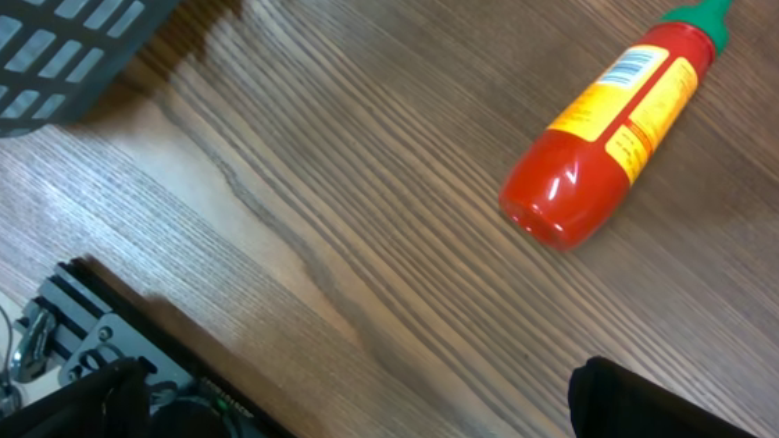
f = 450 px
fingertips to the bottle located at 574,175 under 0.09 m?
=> No.
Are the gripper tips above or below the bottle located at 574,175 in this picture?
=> Below.
